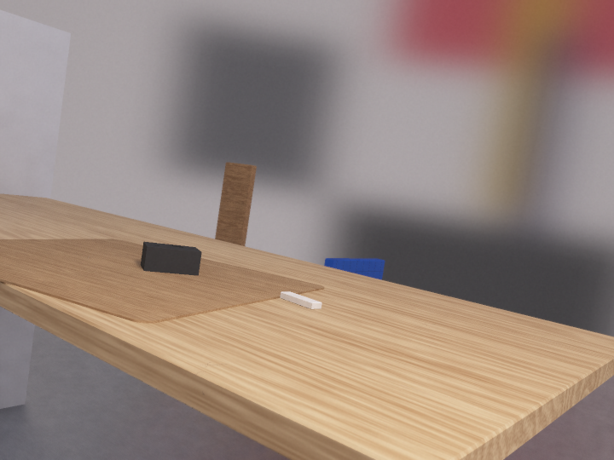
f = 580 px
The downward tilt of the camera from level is 4°.
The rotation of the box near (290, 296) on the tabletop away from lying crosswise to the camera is 46°.
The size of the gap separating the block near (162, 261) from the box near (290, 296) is 0.13 m.
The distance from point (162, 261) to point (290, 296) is 0.19 m.
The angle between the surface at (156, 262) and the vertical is 0°.
